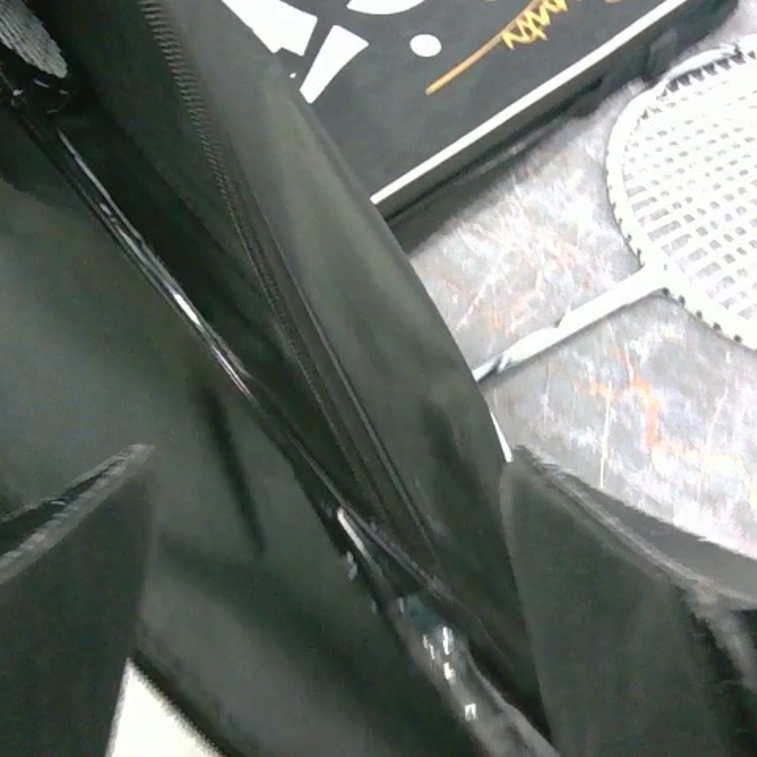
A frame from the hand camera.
How far are the fingers' ends from the thin racket shaft at pixel (641, 284)?
23.2 cm
